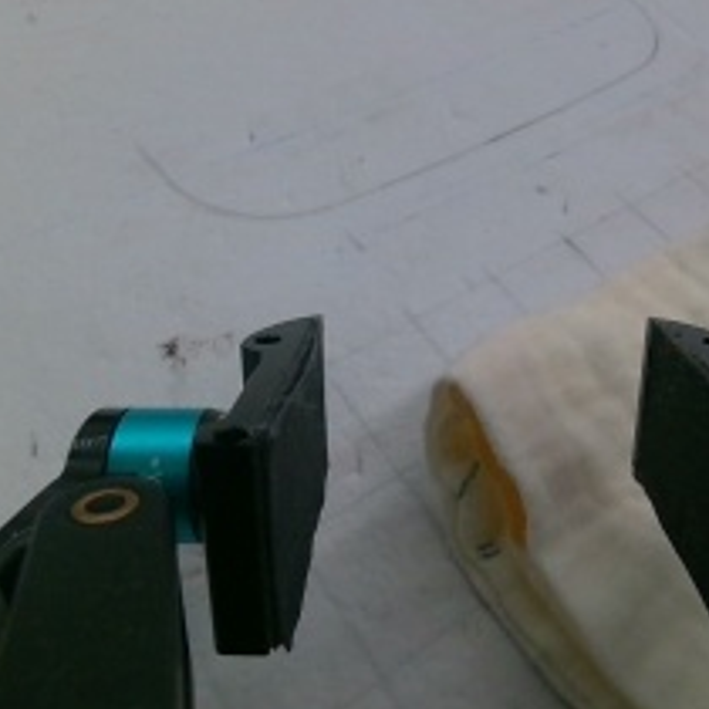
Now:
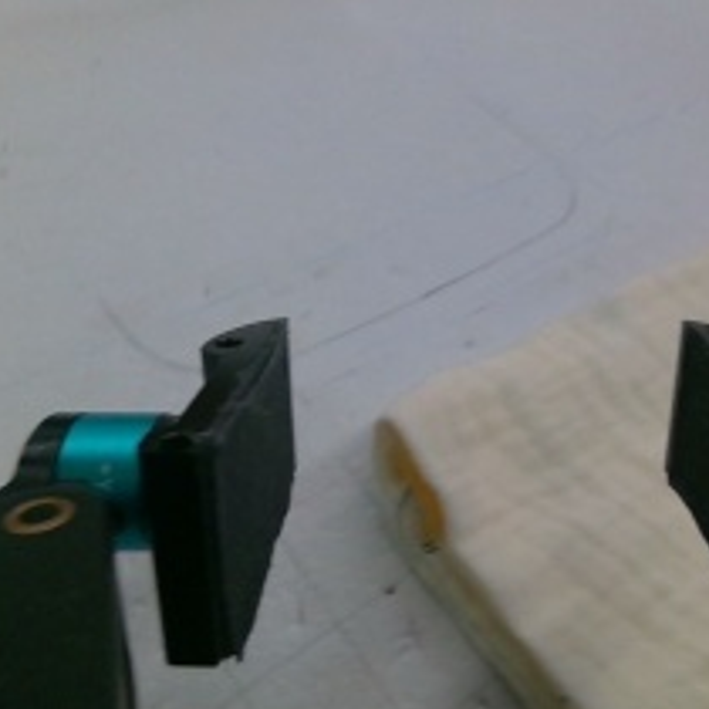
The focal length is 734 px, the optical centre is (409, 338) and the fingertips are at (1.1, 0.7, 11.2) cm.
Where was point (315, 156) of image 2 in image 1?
[367, 0]
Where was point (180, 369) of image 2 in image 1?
[225, 214]
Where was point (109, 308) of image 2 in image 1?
[147, 153]
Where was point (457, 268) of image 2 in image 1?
[527, 112]
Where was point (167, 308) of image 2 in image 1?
[209, 153]
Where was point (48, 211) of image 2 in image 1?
[81, 57]
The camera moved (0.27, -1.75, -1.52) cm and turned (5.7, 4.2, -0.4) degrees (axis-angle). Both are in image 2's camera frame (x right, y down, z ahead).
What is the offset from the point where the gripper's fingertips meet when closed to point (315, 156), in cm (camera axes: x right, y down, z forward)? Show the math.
Same point in image 1: (367, 0)
Lens distortion: small
Without the rotation = (367, 0) rotated by (-5.7, -4.2, 0.4) degrees = (317, 83)
Disparity in y = 83 - 156 = -73 px
Pixels from centre = 83 - 338 = -255 px
Depth = (focal length * move down - pixels from centre * move ahead) / disparity = (734 * (-1.75) - (-255) * (-1.52)) / (-73) = (-1284.5 - 387.6) / (-73) = -1672.1 / (-73) = 22.9 cm
Right of the camera = (x - centre x) * depth / focal length = (315 - 409) * 22.9 / 734 = -2.9 cm
Down from the camera = (y - centre y) * depth / focal length = (156 - 338) * 22.9 / 734 = -5.7 cm
From the fingertips = (right, down, depth) - fingertips = (-2.9, -5.7, 22.9) - (1.1, 0.7, 11.2) = (-4.0, -6.4, 11.7) cm
Would closing now pinch that exact spot? no
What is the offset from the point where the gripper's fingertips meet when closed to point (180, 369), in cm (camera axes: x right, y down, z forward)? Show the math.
Same point in image 1: (225, 214)
Lens distortion: small
Without the rotation = (225, 214) rotated by (-5.7, -4.2, 0.4) degrees = (170, 285)
Disparity in y = 285 - 369 = -84 px
Pixels from centre = 285 - 338 = -53 px
Depth = (focal length * move down - pixels from centre * move ahead) / disparity = (734 * (-1.75) - (-53) * (-1.52)) / (-84) = (-1284.5 - 80.56) / (-84) = -1365.06 / (-84) = 16.3 cm
Right of the camera = (x - centre x) * depth / focal length = (180 - 409) * 16.3 / 734 = -5.1 cm
Down from the camera = (y - centre y) * depth / focal length = (369 - 338) * 16.3 / 734 = 0.7 cm
From the fingertips = (right, down, depth) - fingertips = (-5.1, 0.7, 16.3) - (1.1, 0.7, 11.2) = (-6.2, 0.0, 5.1) cm
Would closing now pinch that exact spot? no
